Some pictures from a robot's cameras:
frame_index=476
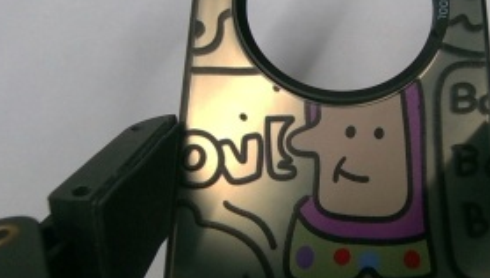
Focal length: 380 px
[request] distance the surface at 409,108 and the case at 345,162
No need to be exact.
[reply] 2 cm.
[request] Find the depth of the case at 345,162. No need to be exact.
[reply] 8 cm.
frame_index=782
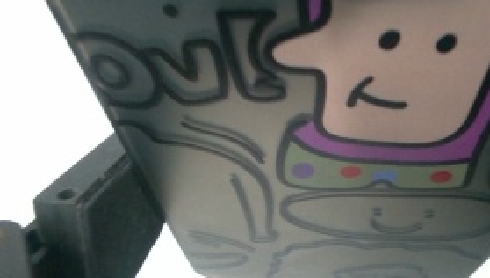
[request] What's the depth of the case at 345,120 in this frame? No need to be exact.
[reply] 5 cm.
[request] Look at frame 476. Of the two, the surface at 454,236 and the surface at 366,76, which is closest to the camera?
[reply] The surface at 454,236.
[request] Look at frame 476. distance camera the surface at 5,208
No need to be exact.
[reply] 16 cm.
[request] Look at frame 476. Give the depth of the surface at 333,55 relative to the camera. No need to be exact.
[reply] 16 cm.
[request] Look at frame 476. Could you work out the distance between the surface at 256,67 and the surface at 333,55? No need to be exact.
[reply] 8 cm.
